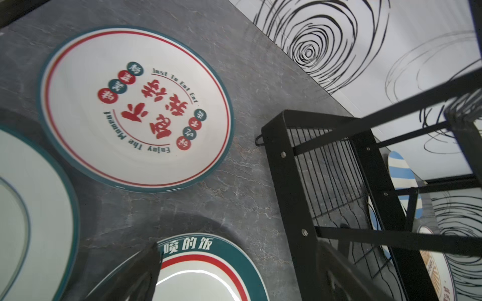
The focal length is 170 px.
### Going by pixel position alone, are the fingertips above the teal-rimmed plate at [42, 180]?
No

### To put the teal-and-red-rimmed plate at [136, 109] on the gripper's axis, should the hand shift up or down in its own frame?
Up

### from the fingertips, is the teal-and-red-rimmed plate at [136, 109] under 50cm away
Yes

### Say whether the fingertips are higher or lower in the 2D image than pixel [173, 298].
Higher

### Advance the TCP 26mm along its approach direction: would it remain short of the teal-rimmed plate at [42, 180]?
Yes

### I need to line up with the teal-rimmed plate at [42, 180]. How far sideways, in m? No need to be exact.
Left by 0.17m

